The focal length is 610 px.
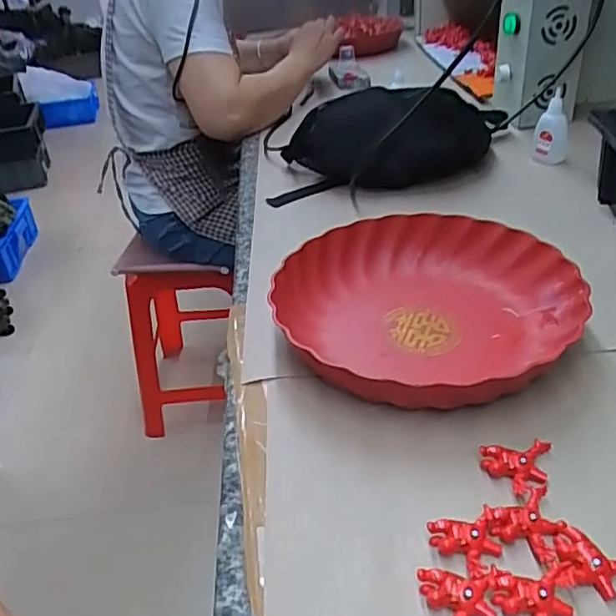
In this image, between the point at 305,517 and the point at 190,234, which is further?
the point at 190,234

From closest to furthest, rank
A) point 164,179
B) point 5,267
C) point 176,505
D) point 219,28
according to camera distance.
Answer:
point 219,28
point 164,179
point 176,505
point 5,267

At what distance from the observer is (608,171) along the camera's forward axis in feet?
2.276

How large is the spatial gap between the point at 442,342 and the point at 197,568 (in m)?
1.536

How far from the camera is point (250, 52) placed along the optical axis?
1.560 metres

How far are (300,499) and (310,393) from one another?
0.098 m

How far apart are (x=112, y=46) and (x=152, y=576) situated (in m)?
1.476

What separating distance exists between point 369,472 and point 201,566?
1560 millimetres

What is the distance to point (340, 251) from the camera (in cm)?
59.4

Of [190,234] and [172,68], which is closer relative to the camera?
[172,68]

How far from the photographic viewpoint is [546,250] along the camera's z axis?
1.785ft

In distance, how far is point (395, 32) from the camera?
1585 millimetres

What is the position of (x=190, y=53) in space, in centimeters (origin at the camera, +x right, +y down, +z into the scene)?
(-19.1, -41.4, 99.8)

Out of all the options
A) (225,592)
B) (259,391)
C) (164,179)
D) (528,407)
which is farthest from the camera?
(164,179)

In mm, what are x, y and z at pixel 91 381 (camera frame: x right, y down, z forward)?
(-653, 223, 1850)

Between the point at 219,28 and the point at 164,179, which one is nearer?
the point at 219,28

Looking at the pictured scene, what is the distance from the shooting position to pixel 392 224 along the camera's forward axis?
610 millimetres

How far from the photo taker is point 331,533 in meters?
0.371

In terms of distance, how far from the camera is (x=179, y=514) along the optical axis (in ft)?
5.698

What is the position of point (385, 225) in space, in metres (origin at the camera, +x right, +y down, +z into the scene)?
(0.077, -0.082, 0.611)

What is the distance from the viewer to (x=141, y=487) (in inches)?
66.77

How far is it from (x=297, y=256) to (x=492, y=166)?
427mm

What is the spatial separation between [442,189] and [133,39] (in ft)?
2.194
